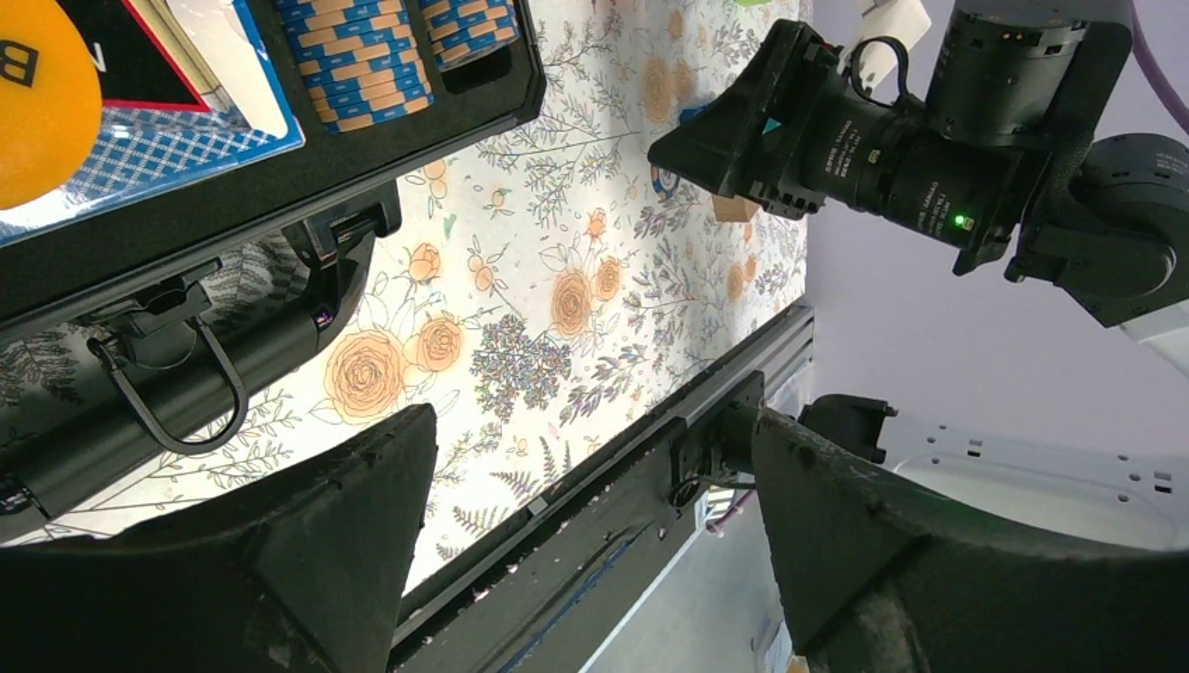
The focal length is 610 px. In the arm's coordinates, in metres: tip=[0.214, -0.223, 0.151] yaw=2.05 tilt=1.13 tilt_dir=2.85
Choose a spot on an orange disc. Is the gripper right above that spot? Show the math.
Orange disc: at (51, 101)
Spot straight below the gripper: (311, 362)
Offset right in the picture ≈ -0.078 m
Offset up in the picture ≈ 0.069 m
Picture right, in the arm's axes = (cos(yaw), sin(yaw)) = (cos(2.05), sin(2.05)) = (-0.461, 0.887)
Picture up, in the arm's axes = (-sin(yaw), cos(yaw)) = (-0.887, -0.461)
Move = offset right * picture right + offset up * picture up = -0.078 * (-0.461, 0.887) + 0.069 * (-0.887, -0.461) = (-0.025, -0.101) m
New position = tip + move = (0.214, -0.223) + (-0.025, -0.101) = (0.189, -0.324) m
Distance to move = sqrt((-0.025)^2 + (-0.101)^2) = 0.104 m
Lined up (within 0.02 m)? 0.104 >= 0.02, so no
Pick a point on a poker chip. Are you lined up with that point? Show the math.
Poker chip: at (344, 125)
Spot straight below the gripper: (311, 362)
Offset right in the picture ≈ -0.009 m (measured parallel to the ground, though from here the point appears right of the landing spot)
Offset up in the picture ≈ 0.077 m
Picture right, in the arm's axes = (cos(yaw), sin(yaw)) = (cos(2.05), sin(2.05)) = (-0.461, 0.887)
Picture up, in the arm's axes = (-sin(yaw), cos(yaw)) = (-0.887, -0.461)
Move = offset right * picture right + offset up * picture up = -0.009 * (-0.461, 0.887) + 0.077 * (-0.887, -0.461) = (-0.064, -0.043) m
New position = tip + move = (0.214, -0.223) + (-0.064, -0.043) = (0.150, -0.266) m
Distance to move = sqrt((-0.064)^2 + (-0.043)^2) = 0.077 m
Lined up (within 0.02 m)? 0.077 >= 0.02, so no
